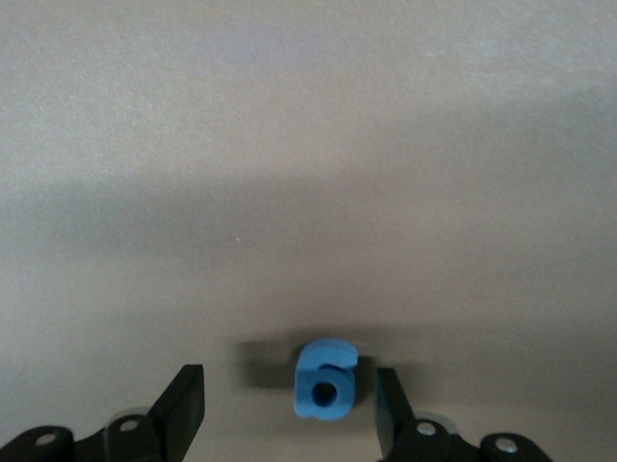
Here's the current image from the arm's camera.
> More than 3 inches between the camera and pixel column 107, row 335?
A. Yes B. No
A. Yes
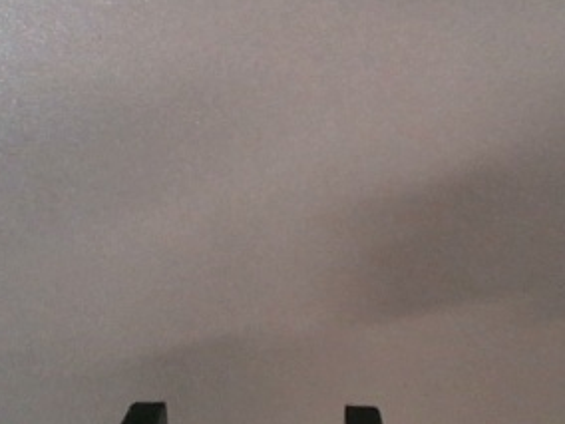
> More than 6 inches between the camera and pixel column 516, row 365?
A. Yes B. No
A. Yes
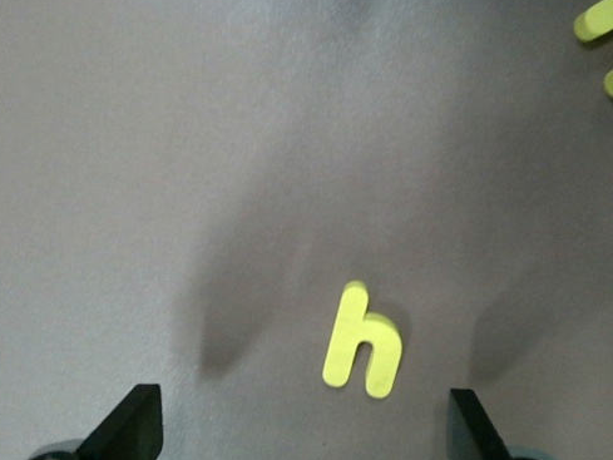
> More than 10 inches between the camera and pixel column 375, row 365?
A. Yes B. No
B. No
